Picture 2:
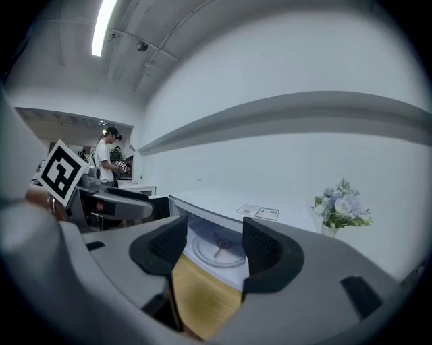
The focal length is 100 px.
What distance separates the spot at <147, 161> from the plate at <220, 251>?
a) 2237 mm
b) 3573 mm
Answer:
a
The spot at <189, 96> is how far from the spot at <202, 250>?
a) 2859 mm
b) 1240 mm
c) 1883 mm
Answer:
b
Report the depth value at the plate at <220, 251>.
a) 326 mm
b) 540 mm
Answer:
a
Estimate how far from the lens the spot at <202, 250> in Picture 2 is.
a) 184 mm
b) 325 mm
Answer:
b
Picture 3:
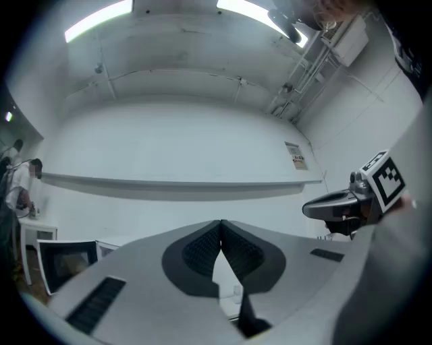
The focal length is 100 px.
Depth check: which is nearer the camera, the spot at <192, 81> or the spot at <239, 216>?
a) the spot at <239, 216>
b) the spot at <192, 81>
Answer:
a
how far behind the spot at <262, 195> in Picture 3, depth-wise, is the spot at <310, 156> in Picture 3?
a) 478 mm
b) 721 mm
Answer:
a
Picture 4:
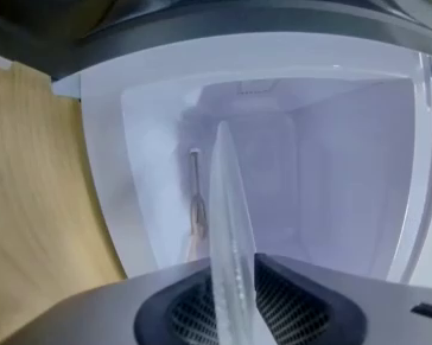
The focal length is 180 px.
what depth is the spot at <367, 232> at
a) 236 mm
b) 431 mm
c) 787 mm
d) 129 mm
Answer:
d
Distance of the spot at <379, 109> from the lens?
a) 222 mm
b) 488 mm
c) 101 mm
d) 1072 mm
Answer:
c
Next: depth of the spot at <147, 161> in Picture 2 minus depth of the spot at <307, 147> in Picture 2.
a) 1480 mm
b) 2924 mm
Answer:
a
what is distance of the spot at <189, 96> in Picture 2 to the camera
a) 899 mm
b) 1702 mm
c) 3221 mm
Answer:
a
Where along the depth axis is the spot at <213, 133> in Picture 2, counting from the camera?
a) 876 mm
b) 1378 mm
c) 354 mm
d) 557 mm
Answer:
a
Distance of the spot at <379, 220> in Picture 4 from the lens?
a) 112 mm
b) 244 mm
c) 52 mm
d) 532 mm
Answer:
a
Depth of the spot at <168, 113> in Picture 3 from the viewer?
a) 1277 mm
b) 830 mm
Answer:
a
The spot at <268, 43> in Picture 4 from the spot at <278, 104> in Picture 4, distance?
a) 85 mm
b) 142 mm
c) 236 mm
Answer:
c
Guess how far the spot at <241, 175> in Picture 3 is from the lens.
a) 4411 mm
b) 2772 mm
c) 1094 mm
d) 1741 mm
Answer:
c
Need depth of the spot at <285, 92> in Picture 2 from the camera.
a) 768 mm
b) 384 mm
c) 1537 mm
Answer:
b
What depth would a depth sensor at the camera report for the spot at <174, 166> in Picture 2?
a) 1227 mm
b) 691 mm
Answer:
a
